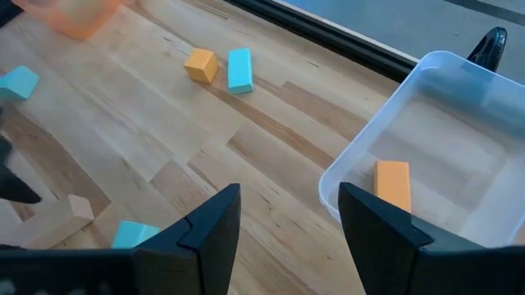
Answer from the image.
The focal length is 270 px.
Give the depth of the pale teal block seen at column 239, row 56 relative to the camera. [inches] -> 13.9 in.
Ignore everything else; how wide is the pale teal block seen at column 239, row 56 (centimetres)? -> 3.2 cm.
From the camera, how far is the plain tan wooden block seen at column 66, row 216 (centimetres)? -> 28.4 cm.
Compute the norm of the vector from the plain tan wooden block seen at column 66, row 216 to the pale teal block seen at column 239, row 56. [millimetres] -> 276 mm.
